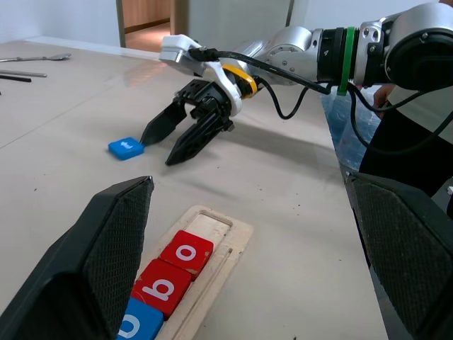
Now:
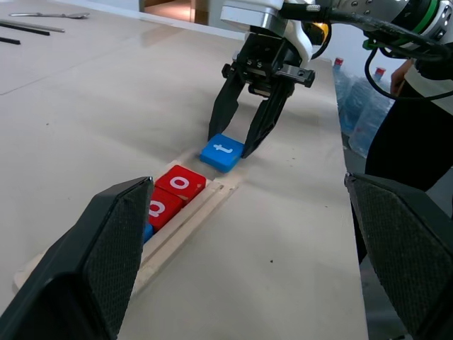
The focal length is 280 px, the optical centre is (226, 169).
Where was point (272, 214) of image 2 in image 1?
[287, 278]
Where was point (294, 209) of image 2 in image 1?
[309, 267]
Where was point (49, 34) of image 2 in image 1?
[30, 80]
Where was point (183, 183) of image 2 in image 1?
[190, 253]
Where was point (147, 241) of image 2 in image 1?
[159, 334]
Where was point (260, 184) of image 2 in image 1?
[268, 240]
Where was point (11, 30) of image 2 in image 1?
out of view
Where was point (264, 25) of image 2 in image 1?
moved
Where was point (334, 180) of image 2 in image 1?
[342, 223]
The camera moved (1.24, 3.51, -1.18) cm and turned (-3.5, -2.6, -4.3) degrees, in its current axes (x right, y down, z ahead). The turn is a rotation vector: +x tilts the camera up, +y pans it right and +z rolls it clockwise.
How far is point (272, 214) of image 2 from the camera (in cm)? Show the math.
In image 1: (287, 278)
Lens distortion: small
Corrected for the turn = (287, 278) rotated by (3.5, 2.6, 4.3) degrees = (291, 264)
Parallax in y = 264 - 214 = 50 px
Pixels from centre = 264 - 169 = 95 px
Depth = (focal length × move down - pixels from centre × move ahead) / parallax = (280 × 3.51 - 95 × (-1.18)) / 50 = (982.8 - (-112.1)) / 50 = 1094.9 / 50 = 21.9 cm
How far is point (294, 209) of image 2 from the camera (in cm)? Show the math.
In image 1: (309, 267)
Lens distortion: small
Corrected for the turn = (309, 267) rotated by (3.5, 2.6, 4.3) degrees = (314, 256)
Parallax in y = 256 - 209 = 47 px
Pixels from centre = 256 - 169 = 87 px
Depth = (focal length × move down - pixels from centre × move ahead) / parallax = (280 × 3.51 - 87 × (-1.18)) / 47 = (982.8 - (-102.66)) / 47 = 1085.46 / 47 = 23.1 cm
